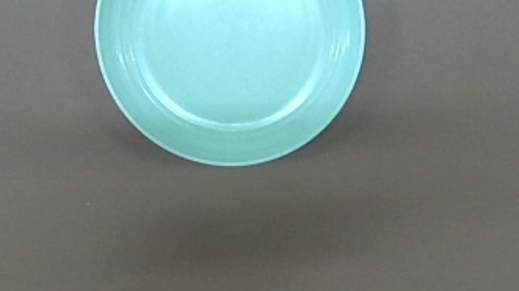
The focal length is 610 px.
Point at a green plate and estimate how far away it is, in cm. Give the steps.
Pixel: (229, 13)
Edges: (94, 30), (364, 30)
Apparent span = 364 - 94 = 270 px
Real span ≈ 19.8 cm
Distance from the camera = focal length * real span / apparent span = 610 * 19.8 / 270 = 44.7 cm
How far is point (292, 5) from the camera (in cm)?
46.1
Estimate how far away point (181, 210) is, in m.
0.498
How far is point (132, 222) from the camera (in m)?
0.500
